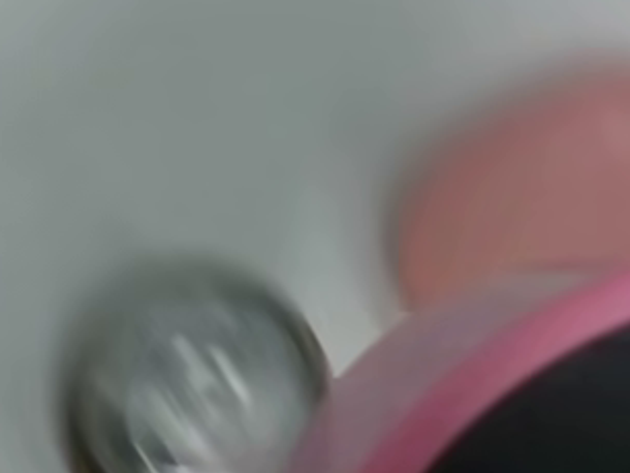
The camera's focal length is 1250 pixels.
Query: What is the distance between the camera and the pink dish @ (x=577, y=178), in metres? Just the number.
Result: 0.44
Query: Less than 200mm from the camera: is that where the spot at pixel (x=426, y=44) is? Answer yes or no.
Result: no
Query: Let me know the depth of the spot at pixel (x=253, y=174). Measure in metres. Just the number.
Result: 0.42
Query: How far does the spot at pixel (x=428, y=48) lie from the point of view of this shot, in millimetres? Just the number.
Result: 446
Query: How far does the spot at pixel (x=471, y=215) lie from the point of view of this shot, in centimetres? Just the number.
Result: 43
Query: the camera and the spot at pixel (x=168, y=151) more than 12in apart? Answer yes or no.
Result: yes
